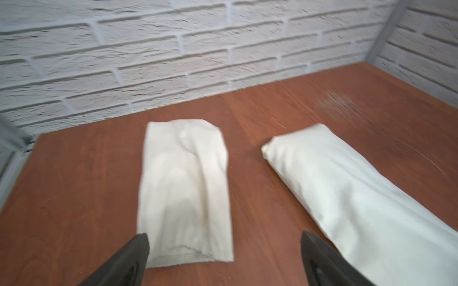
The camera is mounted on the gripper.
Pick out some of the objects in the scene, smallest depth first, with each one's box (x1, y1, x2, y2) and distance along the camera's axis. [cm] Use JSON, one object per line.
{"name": "white cloth", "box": [262, 124, 458, 286], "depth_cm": 20.7}
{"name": "white cloth", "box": [137, 119, 234, 268], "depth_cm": 23.9}

